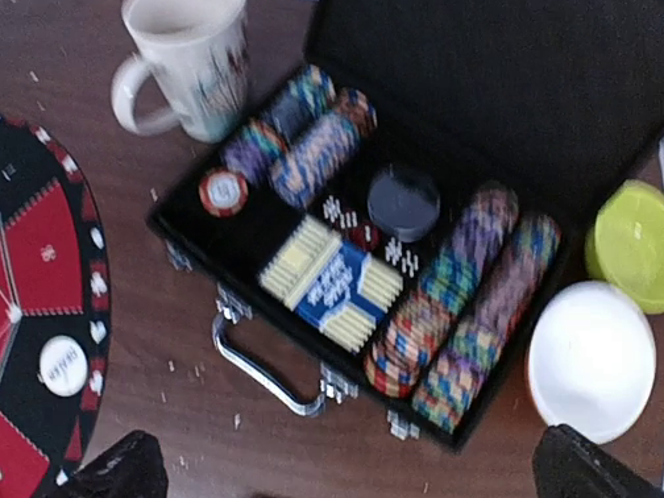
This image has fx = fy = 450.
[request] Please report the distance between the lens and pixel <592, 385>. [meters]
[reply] Somewhere near 0.309 m.
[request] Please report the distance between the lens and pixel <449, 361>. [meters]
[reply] Somewhere near 0.302 m.
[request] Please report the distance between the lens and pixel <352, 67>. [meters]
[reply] Somewhere near 0.377 m.
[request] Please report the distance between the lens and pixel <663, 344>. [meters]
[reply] Somewhere near 0.347 m.
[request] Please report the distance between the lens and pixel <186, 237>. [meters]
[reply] Somewhere near 0.335 m.
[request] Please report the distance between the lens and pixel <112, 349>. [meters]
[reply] Somewhere near 0.333 m.
